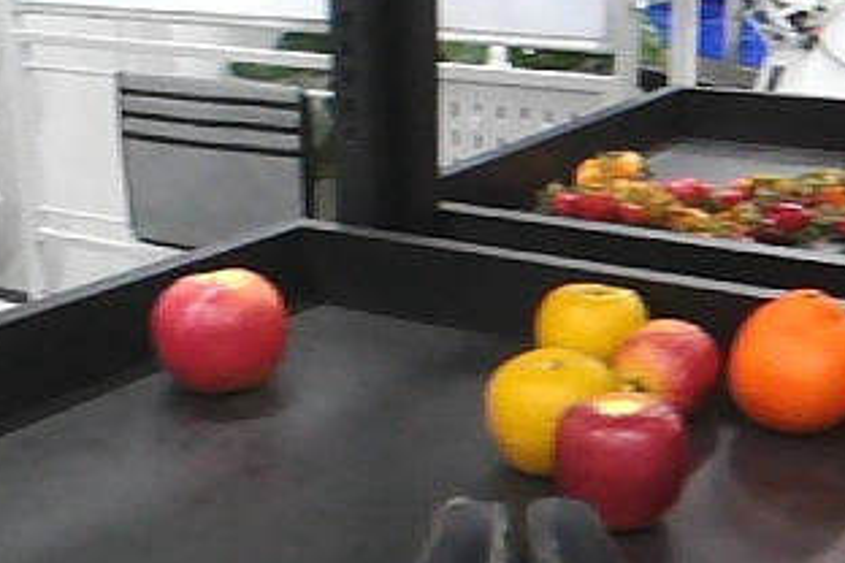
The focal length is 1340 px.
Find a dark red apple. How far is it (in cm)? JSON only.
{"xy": [618, 442], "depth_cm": 75.3}
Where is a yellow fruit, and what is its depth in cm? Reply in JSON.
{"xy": [534, 388], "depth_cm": 83.0}
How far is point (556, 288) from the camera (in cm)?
107.1
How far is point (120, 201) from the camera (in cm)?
246.2
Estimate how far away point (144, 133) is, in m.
2.315
